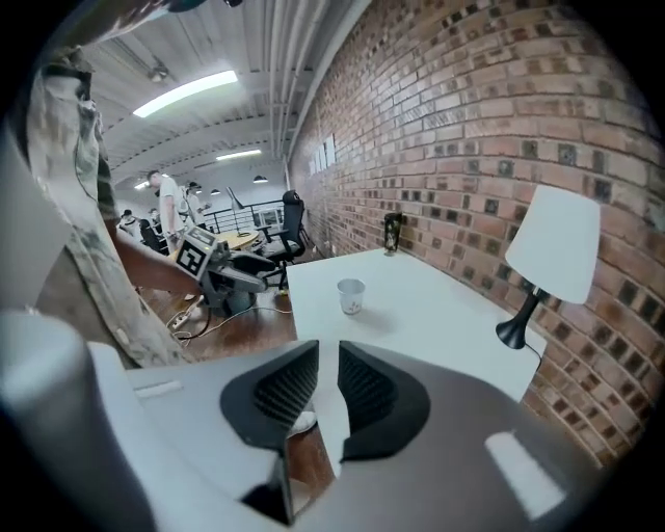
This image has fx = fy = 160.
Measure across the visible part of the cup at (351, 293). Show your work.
Actual size: about 10.0 cm
Edge pixels: (351, 278), (351, 315)
Size in pixels = 315 - 278 = 37 px
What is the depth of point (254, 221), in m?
4.249
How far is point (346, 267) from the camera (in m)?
0.687
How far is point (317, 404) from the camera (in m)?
0.224
